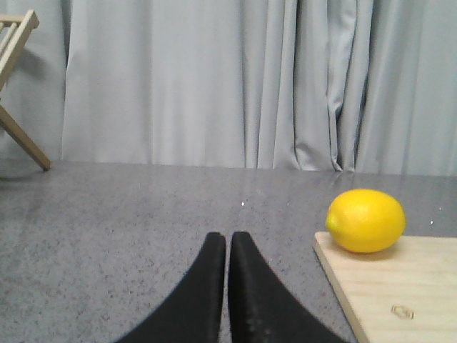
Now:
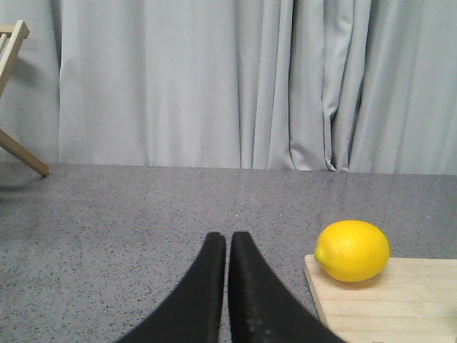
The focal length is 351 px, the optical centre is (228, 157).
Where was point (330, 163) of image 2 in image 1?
[336, 162]
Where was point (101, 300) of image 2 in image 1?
[101, 270]
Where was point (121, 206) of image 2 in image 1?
[123, 195]
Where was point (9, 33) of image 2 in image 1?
[19, 22]
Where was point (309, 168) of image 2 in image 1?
[315, 168]
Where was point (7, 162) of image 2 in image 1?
[8, 159]
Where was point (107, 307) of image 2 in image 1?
[107, 277]
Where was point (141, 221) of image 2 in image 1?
[144, 206]
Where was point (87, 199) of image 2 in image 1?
[88, 188]
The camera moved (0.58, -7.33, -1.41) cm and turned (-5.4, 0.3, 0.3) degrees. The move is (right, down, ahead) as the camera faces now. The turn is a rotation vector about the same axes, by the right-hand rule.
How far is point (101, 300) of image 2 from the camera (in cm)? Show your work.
Same point in image 1: (101, 270)
Lens distortion: small
With the camera's turn undone = (101, 270) rotated by (5.4, -0.3, -0.3) degrees = (103, 235)
Disparity in y = 235 - 300 = -65 px
Pixels from centre = 235 - 157 = 78 px
Depth = (focal length * move down - pixels from centre * move ahead) / disparity = (351 * (-7.33) - 78 * (-1.41)) / (-65) = (-2572.83 - (-109.98)) / (-65) = -2462.85 / (-65) = 37.9 cm
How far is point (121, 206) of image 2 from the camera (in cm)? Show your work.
Same point in image 1: (123, 195)
Lens distortion: small
With the camera's turn undone = (123, 195) rotated by (5.4, -0.3, -0.3) degrees = (122, 162)
Disparity in y = 162 - 206 = -44 px
Pixels from centre = 162 - 157 = 5 px
Depth = (focal length * move down - pixels from centre * move ahead) / disparity = (351 * (-7.33) - 5 * (-1.41)) / (-44) = (-2572.83 - (-7.05)) / (-44) = -2565.78 / (-44) = 58.3 cm
